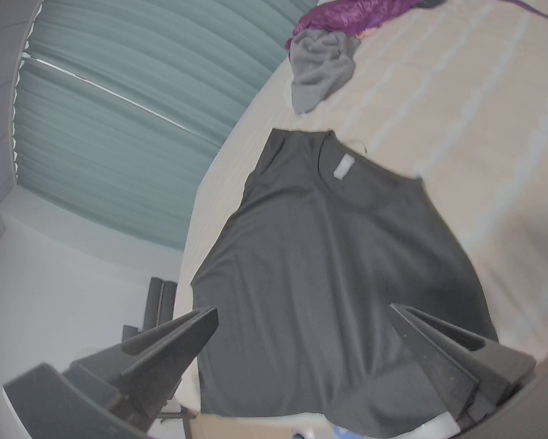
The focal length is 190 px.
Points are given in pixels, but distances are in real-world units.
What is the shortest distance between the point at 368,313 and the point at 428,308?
0.173ft

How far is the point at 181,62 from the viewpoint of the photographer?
1097mm

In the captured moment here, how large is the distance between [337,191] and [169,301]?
7.976 ft

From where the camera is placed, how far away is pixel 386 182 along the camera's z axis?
0.17m

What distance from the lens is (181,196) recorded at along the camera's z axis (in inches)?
76.66

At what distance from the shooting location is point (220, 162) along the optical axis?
44.38 inches

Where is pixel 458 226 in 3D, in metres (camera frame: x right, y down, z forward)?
(0.144, 0.006, 0.104)

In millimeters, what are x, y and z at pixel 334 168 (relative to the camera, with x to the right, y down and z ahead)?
(82, -70, 241)

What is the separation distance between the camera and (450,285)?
0.306ft

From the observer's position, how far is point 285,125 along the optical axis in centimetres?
45.3

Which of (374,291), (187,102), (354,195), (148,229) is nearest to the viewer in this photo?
(374,291)

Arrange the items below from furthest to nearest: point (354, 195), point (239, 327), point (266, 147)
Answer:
point (266, 147)
point (239, 327)
point (354, 195)

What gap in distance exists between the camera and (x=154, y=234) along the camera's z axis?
2281 mm

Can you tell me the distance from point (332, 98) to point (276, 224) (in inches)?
10.60

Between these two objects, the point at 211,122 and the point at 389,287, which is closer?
the point at 389,287

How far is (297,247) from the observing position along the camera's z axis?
0.831ft

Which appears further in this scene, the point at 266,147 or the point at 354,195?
the point at 266,147

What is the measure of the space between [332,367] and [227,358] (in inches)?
9.67

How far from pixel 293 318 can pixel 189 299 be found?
57.3 cm

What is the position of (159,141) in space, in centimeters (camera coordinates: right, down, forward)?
(-105.4, -69.6, 150.1)

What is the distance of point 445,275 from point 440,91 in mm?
206

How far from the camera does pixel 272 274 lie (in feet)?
0.91
